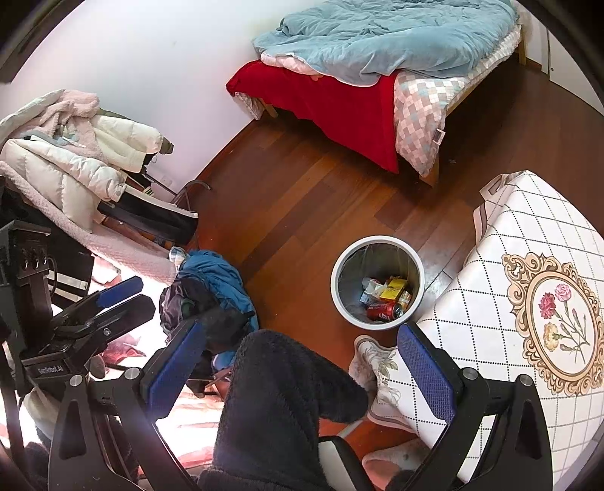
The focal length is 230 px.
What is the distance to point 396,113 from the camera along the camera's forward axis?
61.1 centimetres

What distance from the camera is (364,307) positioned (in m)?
0.750

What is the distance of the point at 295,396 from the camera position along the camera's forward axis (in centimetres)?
37.6

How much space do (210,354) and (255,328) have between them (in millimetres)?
214

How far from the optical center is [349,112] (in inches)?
30.76

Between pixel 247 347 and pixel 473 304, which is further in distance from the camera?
pixel 247 347

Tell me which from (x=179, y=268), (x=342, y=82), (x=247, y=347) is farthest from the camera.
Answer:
(x=179, y=268)

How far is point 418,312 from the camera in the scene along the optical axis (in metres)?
0.724

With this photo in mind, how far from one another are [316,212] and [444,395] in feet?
3.467

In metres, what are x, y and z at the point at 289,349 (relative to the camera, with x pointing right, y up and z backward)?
(-0.022, -0.190, -0.455)

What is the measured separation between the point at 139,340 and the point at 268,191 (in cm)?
101.6

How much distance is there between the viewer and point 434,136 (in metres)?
0.549

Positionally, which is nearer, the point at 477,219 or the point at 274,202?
the point at 477,219

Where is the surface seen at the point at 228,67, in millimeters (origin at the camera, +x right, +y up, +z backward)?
(-534, 1401, -1244)

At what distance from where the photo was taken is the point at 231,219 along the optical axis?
135.6 cm

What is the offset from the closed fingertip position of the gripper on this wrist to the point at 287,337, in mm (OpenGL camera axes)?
(-30, -139, -360)

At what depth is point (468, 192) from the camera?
0.765 meters

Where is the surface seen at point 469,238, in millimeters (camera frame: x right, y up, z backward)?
(641, 69, -711)

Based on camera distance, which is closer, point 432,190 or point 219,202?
point 432,190

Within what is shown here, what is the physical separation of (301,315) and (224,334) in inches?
12.59

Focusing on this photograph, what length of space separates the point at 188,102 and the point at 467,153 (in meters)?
1.775

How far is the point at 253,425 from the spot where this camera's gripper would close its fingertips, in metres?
0.325

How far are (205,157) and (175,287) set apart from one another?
4.161 feet

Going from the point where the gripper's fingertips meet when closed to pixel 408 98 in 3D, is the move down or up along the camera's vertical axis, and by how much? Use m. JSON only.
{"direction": "up", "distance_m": 0.508}

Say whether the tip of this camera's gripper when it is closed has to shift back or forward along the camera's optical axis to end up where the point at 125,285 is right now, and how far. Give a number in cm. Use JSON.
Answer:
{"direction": "forward", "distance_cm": 6.2}

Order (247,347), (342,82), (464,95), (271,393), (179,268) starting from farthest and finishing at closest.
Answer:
(179,268), (342,82), (464,95), (247,347), (271,393)

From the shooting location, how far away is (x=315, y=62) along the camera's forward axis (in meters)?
0.646
